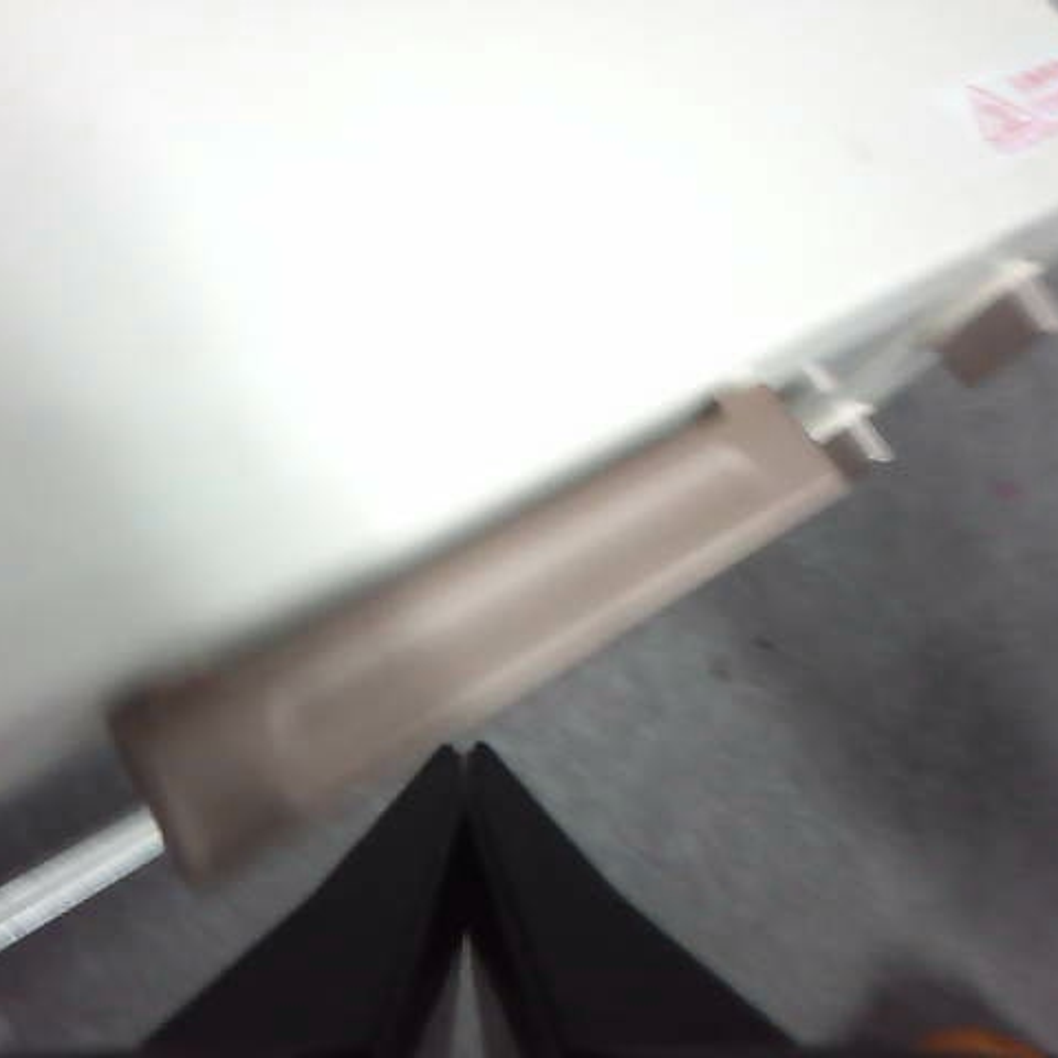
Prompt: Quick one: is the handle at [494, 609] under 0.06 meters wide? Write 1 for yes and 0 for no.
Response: 1

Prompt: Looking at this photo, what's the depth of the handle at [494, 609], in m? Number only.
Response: 0.162

